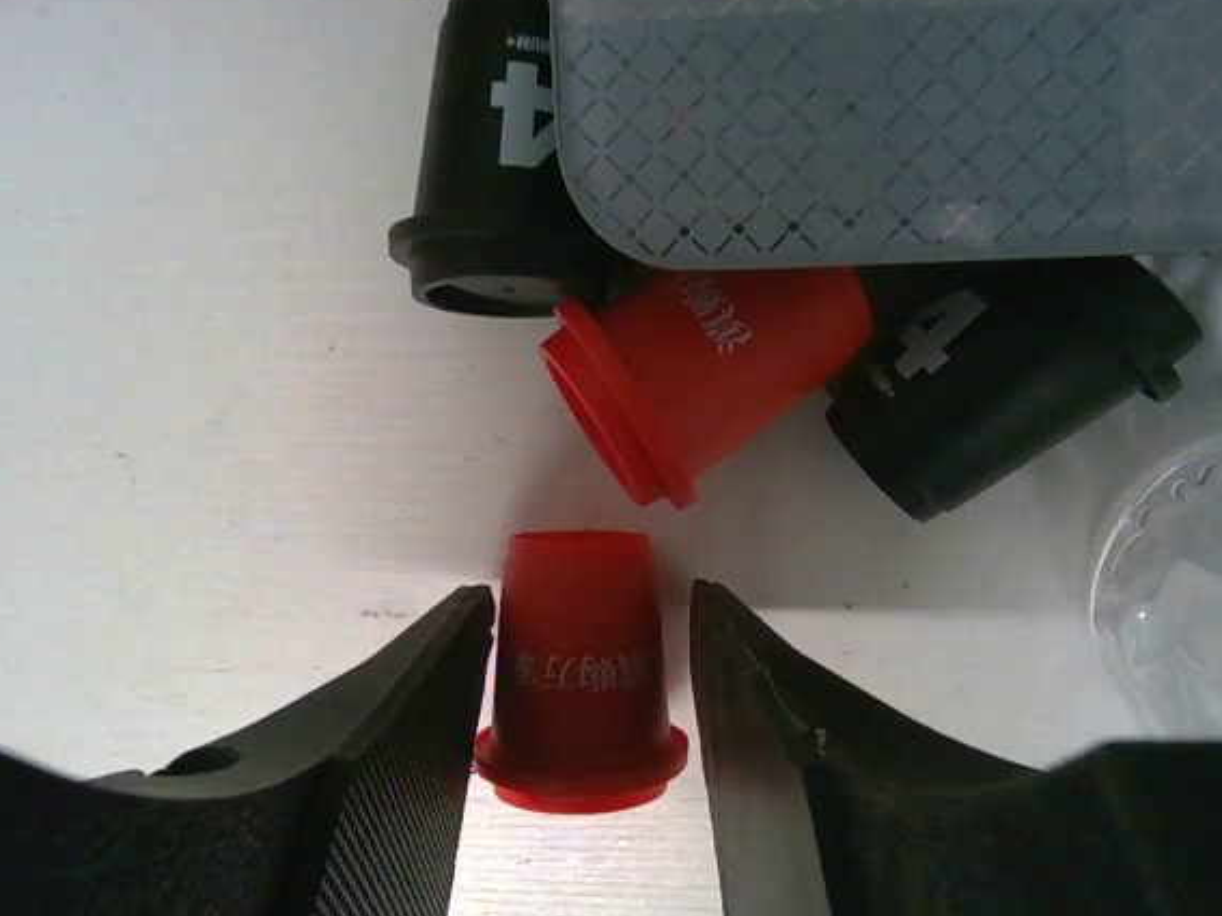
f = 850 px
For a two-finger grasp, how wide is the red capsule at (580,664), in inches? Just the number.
1.1
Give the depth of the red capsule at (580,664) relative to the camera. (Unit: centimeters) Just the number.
13.6
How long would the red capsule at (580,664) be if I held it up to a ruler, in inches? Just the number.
1.8
